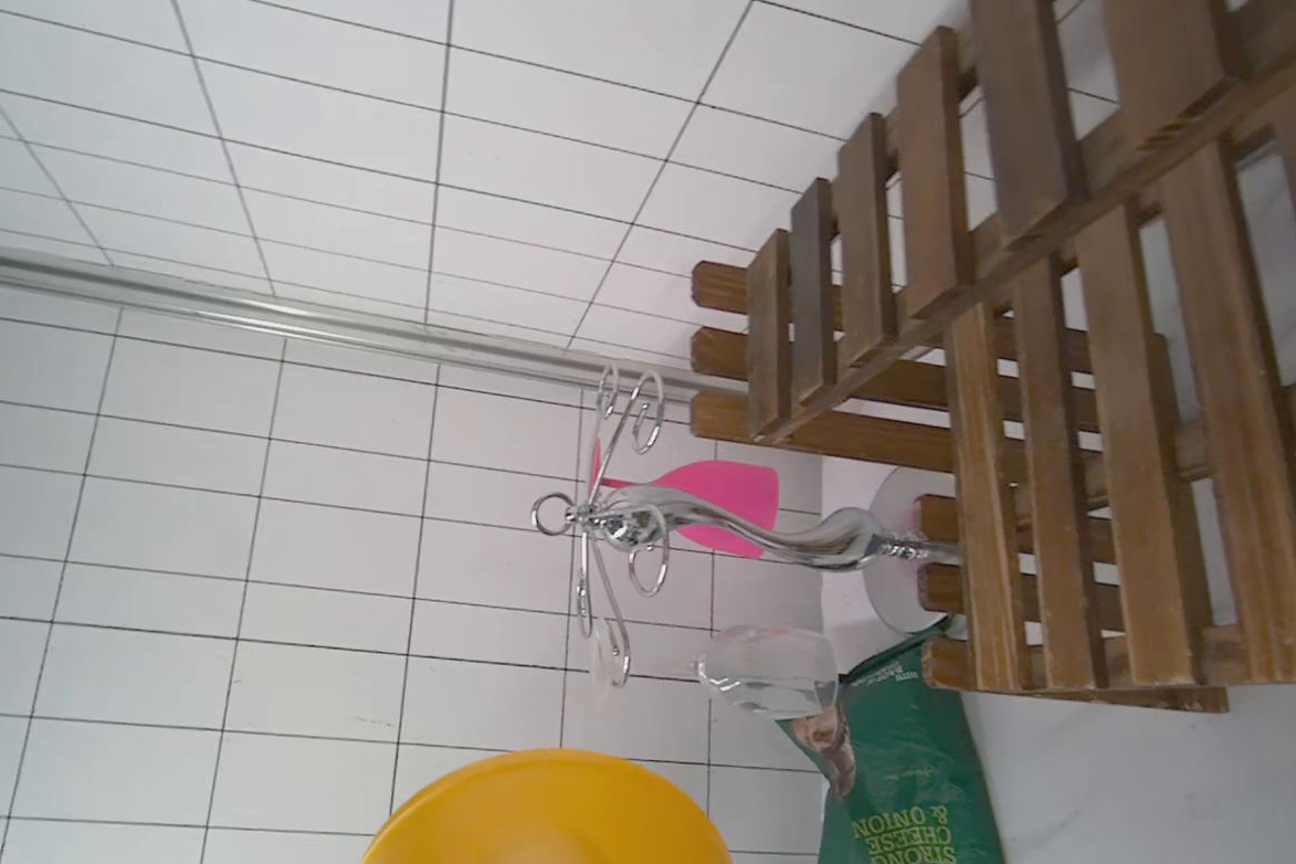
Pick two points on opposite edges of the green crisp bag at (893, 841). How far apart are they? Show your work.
Physical size ≈ 13.7 cm
Edge pixels: (819, 857), (993, 820)
Size in pixels = √((993 - 819)² + (857 - 820)²) = 178 px
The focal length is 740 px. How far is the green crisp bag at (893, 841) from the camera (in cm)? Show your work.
Distance = focal length × physical size / size in pixels = 740 × 13.7 / 178 = 57.0 cm
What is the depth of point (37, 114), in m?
0.55
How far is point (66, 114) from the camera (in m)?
0.54
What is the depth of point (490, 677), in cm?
78.6
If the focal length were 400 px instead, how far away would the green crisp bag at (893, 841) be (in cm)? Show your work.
Distance = focal length × physical size / size in pixels = 400 × 13.7 / 178 = 30.8 cm
